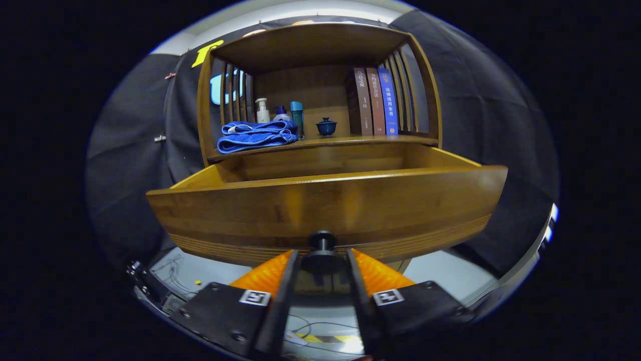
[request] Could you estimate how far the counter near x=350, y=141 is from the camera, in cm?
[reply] 29.8 centimetres
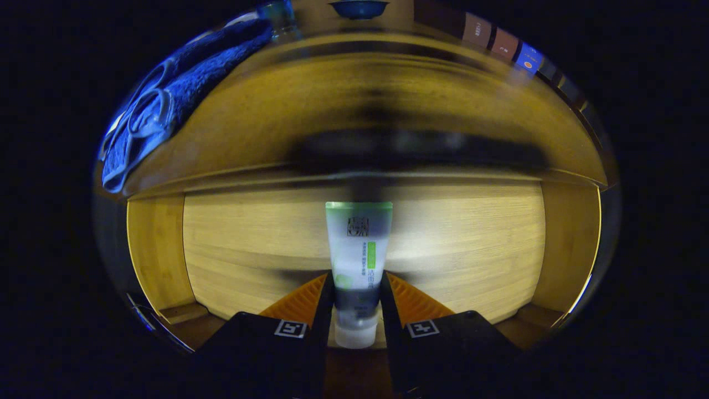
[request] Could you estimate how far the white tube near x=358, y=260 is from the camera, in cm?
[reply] 11.1 centimetres
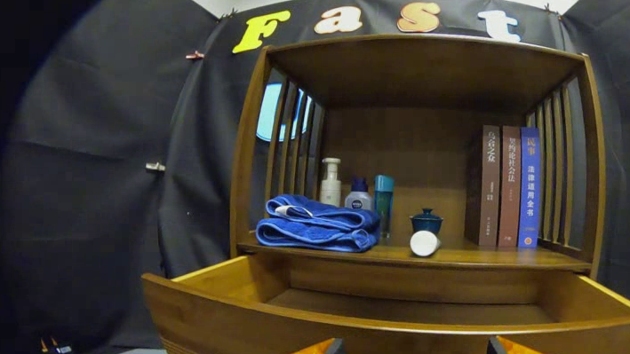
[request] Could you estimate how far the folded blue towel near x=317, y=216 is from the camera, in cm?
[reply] 44.5 centimetres
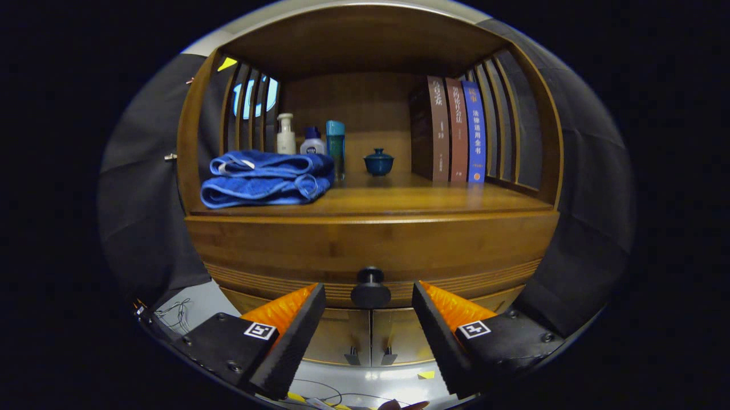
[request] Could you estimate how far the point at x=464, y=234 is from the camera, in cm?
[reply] 17.0 centimetres
